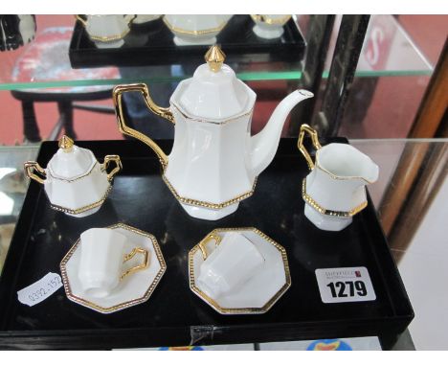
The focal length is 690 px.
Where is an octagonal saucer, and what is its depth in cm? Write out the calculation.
Location: (127, 285)
Edges: (65, 292), (164, 260)
Apparent size = sqrt((164 - 65)**2 + (292 - 260)**2) = 104 px
True size ~ 7.5 cm
Depth = focal length * true size / apparent size = 690 * 7.5 / 104 = 49.8 cm
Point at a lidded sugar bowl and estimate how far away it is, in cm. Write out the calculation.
Location: (75, 178)
Edges: (24, 168), (111, 186)
Apparent size = sqrt((111 - 24)**2 + (186 - 168)**2) = 89 px
True size ~ 6.8 cm
Depth = focal length * true size / apparent size = 690 * 6.8 / 89 = 52.7 cm
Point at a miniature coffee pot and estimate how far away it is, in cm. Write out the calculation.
Location: (212, 137)
Edges: (211, 47), (222, 216)
Apparent size = sqrt((222 - 211)**2 + (216 - 47)**2) = 169 px
True size ~ 12.1 cm
Depth = focal length * true size / apparent size = 690 * 12.1 / 169 = 49.4 cm
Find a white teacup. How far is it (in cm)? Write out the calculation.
Location: (105, 261)
Edges: (90, 294), (118, 232)
Apparent size = sqrt((118 - 90)**2 + (294 - 232)**2) = 68 px
True size ~ 4.7 cm
Depth = focal length * true size / apparent size = 690 * 4.7 / 68 = 47.7 cm
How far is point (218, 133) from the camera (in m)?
0.476
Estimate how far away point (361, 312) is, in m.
0.499
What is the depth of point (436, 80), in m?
0.667
